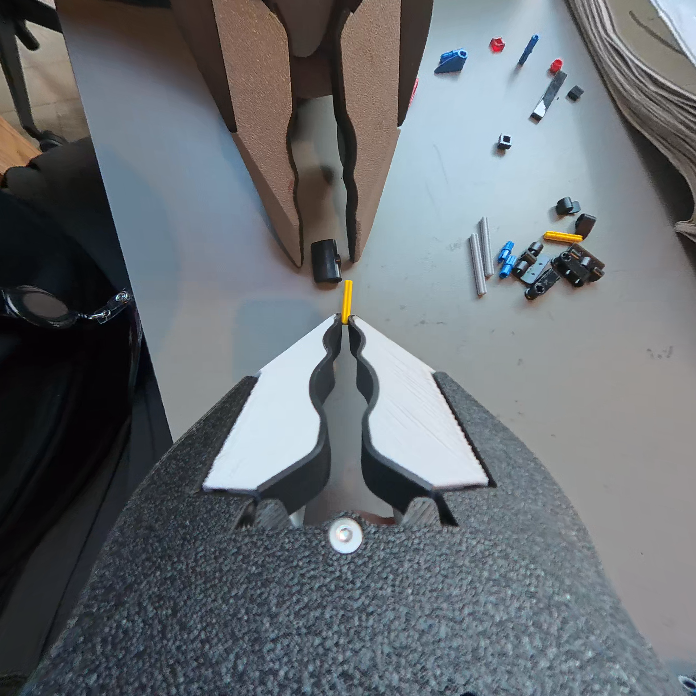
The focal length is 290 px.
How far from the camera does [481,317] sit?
17.3 centimetres

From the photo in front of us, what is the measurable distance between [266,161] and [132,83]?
145mm

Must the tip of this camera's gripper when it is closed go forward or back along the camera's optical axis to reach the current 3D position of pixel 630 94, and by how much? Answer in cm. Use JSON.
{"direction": "forward", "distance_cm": 5.2}

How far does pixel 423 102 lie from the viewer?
7.97 inches

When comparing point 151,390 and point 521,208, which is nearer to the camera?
point 521,208

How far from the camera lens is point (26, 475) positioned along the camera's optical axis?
172 mm

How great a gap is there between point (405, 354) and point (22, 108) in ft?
4.415

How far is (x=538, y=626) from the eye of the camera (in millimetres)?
42

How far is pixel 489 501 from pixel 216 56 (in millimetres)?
167

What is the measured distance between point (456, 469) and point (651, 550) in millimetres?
177

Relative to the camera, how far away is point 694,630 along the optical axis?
14.6 centimetres

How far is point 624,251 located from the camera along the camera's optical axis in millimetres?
191

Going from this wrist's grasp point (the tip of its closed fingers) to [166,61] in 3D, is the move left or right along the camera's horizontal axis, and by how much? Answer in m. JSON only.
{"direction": "left", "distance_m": 0.118}

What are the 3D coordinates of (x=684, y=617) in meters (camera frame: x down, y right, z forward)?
(0.136, 0.170, 0.147)

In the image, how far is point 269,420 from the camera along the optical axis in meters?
0.079

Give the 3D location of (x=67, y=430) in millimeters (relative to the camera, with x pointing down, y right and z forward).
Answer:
(54, -185, 193)

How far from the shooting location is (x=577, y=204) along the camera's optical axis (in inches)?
7.52

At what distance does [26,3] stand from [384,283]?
1.470 metres

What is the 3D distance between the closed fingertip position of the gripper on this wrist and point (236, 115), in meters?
0.098

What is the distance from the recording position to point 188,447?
0.071 metres

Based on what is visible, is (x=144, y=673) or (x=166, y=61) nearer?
(x=144, y=673)

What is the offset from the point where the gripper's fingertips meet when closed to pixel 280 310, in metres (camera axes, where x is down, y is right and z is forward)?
(-0.007, -0.038, 0.011)

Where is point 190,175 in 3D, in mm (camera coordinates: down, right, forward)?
(-104, -95, 176)

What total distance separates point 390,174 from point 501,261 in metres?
0.089

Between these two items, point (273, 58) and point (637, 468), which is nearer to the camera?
point (273, 58)

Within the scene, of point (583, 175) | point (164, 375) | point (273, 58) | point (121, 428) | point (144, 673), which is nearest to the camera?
point (144, 673)

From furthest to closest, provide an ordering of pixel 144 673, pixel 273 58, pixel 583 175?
pixel 583 175 → pixel 273 58 → pixel 144 673
